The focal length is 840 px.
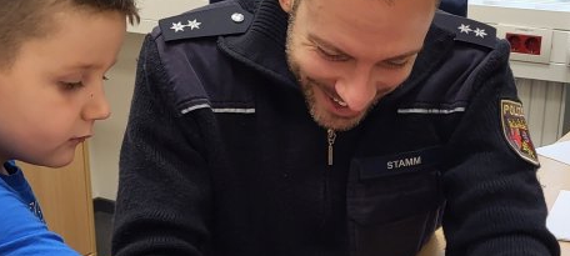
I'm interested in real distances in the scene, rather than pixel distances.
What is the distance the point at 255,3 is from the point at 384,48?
34 centimetres

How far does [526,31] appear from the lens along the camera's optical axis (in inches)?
89.0

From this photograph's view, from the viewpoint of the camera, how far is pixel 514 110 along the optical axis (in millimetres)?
1261

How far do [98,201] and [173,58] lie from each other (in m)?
2.34

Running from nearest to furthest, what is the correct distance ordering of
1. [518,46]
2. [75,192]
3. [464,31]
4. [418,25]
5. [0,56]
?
[0,56] → [418,25] → [464,31] → [518,46] → [75,192]

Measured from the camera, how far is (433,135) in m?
1.25

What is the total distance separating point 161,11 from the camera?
2841mm

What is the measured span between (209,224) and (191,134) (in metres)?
0.15

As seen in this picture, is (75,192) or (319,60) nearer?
(319,60)

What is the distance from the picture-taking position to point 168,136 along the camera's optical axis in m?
1.17

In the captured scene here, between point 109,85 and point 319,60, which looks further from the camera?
point 109,85

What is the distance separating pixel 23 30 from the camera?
83cm

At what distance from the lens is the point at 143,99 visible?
120 cm

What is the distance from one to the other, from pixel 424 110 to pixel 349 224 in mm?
198

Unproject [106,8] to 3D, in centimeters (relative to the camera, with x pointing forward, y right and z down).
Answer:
(87, -18, -12)

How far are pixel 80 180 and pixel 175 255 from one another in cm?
188

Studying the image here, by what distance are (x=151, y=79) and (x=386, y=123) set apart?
0.34 m

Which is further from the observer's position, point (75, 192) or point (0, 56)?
point (75, 192)

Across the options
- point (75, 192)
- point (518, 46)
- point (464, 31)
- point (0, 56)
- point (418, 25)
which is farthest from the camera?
point (75, 192)

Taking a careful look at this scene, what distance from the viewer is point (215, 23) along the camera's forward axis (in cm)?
127

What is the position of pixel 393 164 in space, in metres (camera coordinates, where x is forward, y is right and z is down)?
(1.23, 0.16, 0.05)

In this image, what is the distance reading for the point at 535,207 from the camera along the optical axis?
1.18 metres

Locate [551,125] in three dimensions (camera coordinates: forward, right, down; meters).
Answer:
(2.36, 0.73, -0.01)
